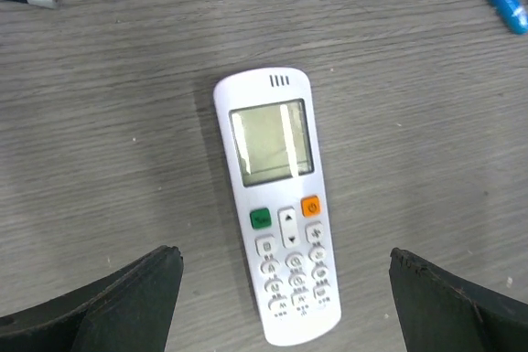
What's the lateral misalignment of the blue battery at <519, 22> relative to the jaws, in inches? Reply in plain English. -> The side-to-side move that centers the gripper on the blue battery at <519, 22> is 5.5 inches right.
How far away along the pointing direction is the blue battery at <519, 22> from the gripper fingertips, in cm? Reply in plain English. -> In the pointing direction, the distance still to close between the jaws and the blue battery at <519, 22> is 14.1 centimeters.
